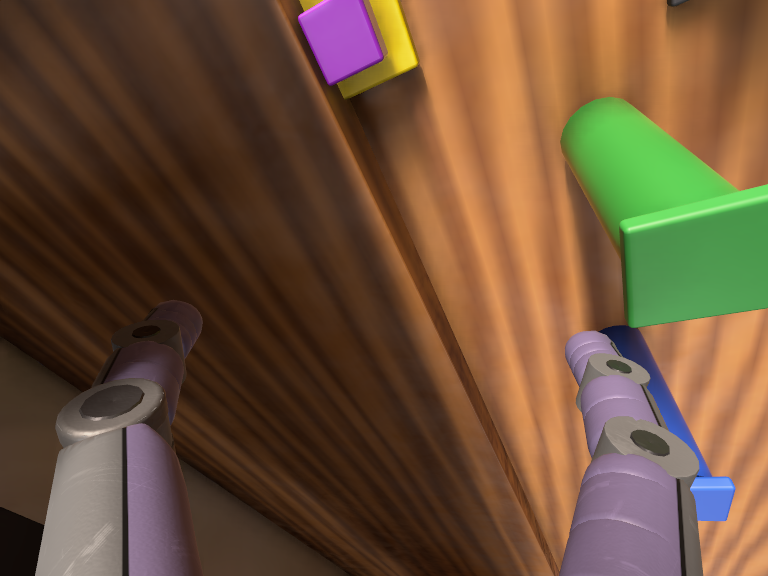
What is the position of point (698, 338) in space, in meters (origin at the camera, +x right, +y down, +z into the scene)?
(0.278, 0.045, 0.326)

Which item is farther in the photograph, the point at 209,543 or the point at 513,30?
the point at 209,543

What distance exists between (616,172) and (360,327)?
222 mm

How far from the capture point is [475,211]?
0.922 ft

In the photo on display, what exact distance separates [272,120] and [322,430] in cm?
36.9

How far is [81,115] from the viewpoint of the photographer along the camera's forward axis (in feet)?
0.780

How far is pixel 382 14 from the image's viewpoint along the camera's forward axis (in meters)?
0.201

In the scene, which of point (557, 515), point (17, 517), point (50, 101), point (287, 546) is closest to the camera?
point (50, 101)

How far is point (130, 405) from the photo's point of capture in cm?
7.8

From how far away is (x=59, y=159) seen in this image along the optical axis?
0.262 meters

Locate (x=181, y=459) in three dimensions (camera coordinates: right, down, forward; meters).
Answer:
(-0.332, 0.281, 0.605)

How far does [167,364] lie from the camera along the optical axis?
9.9 centimetres

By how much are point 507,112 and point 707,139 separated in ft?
0.399

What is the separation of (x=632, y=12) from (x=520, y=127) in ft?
0.242

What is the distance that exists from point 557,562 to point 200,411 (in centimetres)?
76.7

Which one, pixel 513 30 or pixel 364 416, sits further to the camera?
pixel 364 416

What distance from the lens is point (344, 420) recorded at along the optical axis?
438 mm

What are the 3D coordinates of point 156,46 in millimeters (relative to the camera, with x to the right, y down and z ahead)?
(-126, -133, 204)

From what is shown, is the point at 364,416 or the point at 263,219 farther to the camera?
the point at 364,416

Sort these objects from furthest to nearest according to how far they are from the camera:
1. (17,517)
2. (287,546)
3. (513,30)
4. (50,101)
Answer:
(287,546) > (17,517) > (50,101) > (513,30)

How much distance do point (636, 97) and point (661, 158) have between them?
0.314 ft

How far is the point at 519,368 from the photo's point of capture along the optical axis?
38.9 cm

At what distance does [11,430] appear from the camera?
1.402 ft
